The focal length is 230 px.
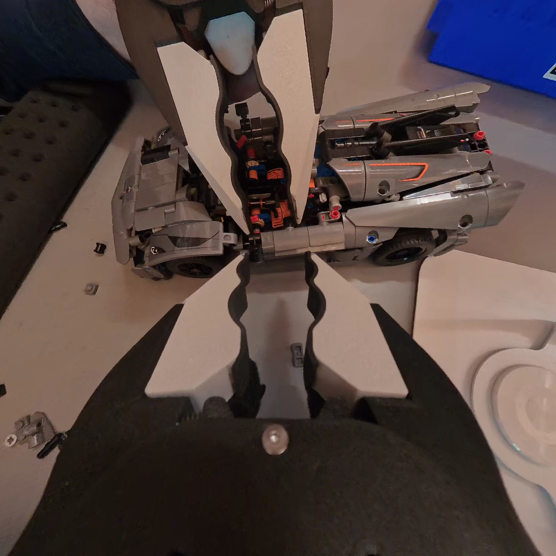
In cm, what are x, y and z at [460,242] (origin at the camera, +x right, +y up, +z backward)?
(13.6, 2.6, -17.3)

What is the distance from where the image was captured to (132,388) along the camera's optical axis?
6.3cm

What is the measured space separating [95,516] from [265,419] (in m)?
0.032

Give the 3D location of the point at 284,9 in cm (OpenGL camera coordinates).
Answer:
(0.3, 12.2, -10.6)

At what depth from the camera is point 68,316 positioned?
19.0 centimetres

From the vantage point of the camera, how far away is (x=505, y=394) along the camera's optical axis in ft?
0.528

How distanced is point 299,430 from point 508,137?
1.156ft

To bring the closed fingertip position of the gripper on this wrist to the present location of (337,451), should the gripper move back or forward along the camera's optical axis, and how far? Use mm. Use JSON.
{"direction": "back", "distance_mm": 105}

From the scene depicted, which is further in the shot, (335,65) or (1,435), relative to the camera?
(335,65)

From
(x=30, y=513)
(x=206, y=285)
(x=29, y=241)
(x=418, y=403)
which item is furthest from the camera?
(x=29, y=241)

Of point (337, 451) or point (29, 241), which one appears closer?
point (337, 451)

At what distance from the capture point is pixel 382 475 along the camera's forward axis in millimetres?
45

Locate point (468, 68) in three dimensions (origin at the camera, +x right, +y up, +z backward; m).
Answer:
(0.218, 0.239, -0.266)

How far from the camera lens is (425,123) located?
0.155 m

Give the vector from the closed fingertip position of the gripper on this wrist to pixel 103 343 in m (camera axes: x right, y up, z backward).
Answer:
(-0.138, -0.066, -0.031)

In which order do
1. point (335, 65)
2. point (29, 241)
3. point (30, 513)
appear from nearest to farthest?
point (30, 513), point (29, 241), point (335, 65)

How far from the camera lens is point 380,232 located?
0.518 feet

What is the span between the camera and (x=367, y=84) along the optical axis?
0.875 ft

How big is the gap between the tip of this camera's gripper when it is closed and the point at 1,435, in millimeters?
233

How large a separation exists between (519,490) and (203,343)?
0.749ft

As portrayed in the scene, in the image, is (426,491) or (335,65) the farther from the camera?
(335,65)

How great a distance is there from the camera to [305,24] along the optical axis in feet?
0.356

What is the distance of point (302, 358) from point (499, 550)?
14.1cm

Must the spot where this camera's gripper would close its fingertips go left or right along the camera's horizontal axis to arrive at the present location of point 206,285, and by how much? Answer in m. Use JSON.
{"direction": "left", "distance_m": 0.032}

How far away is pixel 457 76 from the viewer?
0.887ft

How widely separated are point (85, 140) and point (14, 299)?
0.157 metres

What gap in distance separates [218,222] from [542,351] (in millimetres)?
254
